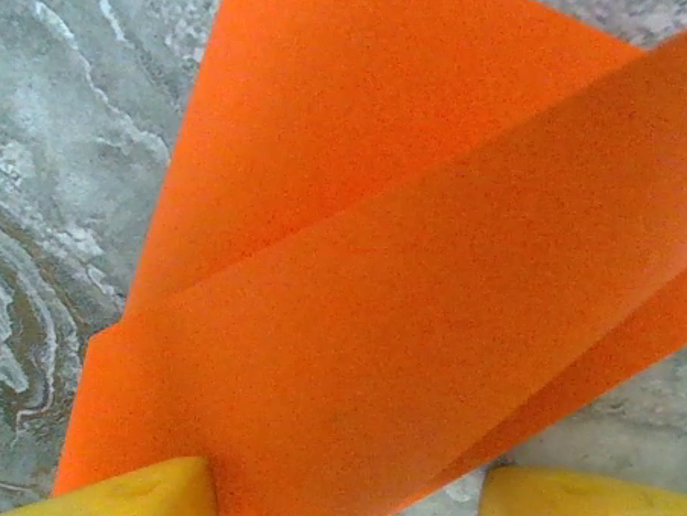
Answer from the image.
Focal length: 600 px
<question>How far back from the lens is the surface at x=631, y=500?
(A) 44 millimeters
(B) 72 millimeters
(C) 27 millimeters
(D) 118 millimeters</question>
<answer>(B)</answer>
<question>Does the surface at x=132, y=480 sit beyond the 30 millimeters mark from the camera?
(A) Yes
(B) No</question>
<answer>(A)</answer>
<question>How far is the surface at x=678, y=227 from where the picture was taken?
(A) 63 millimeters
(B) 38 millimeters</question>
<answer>(A)</answer>
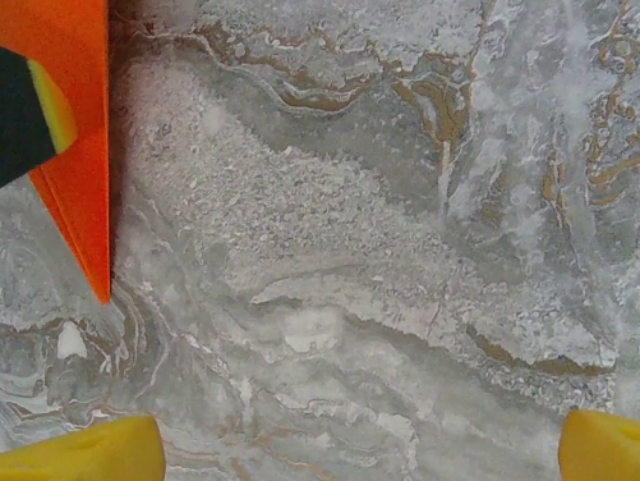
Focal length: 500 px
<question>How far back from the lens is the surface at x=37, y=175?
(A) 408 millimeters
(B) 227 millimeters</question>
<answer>(B)</answer>
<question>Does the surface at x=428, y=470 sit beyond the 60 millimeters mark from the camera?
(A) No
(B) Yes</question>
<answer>(B)</answer>
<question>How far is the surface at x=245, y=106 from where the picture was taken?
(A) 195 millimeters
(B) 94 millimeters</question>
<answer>(A)</answer>
